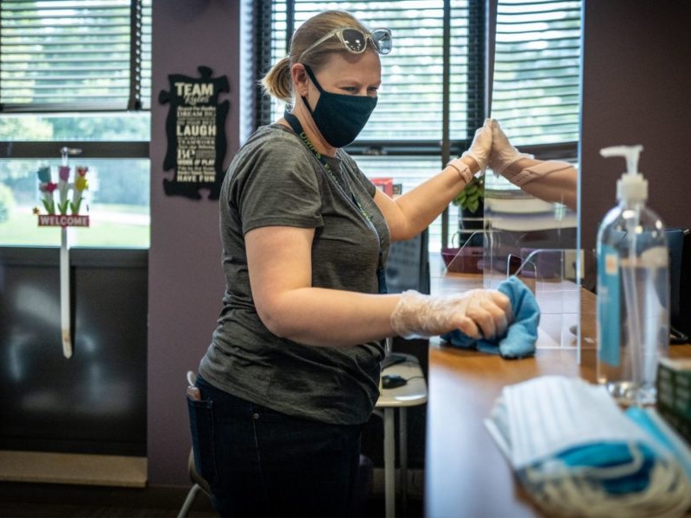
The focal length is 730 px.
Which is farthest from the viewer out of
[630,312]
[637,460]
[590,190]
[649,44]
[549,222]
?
[649,44]

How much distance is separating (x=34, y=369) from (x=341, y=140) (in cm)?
256

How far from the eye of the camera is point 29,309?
3424 mm

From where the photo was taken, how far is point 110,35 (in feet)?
10.9

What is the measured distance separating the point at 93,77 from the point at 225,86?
74cm

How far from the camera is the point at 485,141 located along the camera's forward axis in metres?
1.83

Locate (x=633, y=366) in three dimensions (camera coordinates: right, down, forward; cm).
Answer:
(37, 14, 96)

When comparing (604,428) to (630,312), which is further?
(630,312)

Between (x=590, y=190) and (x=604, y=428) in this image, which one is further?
(x=590, y=190)

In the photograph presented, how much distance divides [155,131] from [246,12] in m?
0.64

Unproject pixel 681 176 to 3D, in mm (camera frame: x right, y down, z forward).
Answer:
(1234, -303, 2726)

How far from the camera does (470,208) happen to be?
3.03 meters

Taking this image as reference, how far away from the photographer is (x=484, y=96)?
3.29 metres

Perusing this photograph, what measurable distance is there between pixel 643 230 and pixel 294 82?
2.54 ft

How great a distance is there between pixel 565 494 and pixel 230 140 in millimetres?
2610

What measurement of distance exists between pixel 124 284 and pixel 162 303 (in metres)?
0.38

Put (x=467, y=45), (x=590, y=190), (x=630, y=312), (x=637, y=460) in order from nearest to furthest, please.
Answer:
(x=637, y=460) < (x=630, y=312) < (x=590, y=190) < (x=467, y=45)

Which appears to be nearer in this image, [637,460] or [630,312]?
[637,460]

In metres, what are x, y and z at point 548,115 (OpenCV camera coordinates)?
(0.40, -0.29, 1.47)

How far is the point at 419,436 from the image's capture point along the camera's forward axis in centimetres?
322

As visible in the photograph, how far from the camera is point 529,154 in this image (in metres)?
1.62

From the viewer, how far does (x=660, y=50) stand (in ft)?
8.87

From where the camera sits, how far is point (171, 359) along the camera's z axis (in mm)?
3100
